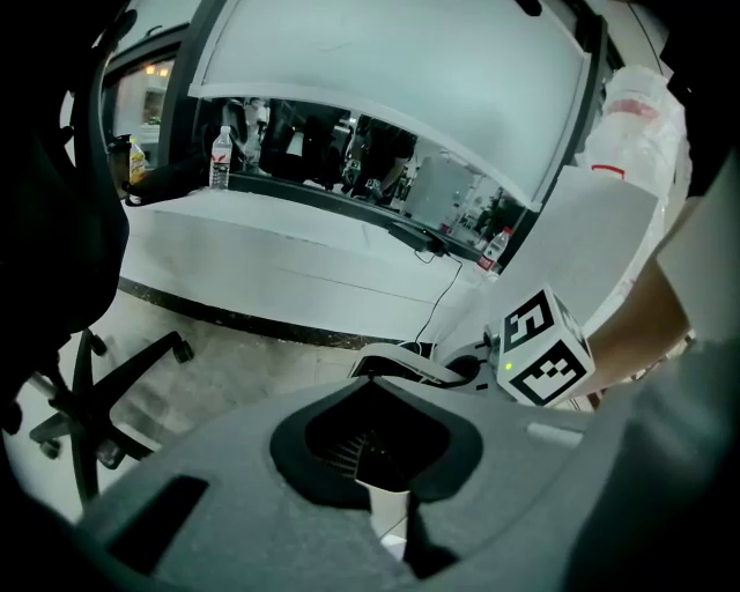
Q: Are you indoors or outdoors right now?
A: I'm indoors, in a room with a window and a chair on wheels.
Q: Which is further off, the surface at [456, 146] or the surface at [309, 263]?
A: surface at [456, 146]
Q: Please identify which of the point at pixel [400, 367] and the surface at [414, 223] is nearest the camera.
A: point at pixel [400, 367]
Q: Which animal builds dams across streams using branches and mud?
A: Beavers build dams from branches and mud.
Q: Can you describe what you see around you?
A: I see an indoor space through a wide, rounded view, with a pale ledge below a window that has a white panel over much of it. Some bottles stand along the ledge, and the wheeled base of a chair is on the left. Closer to me are a grey surface with a dark opening and a white cube with black square patterns.
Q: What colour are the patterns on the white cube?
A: The patterns on the cube are black.
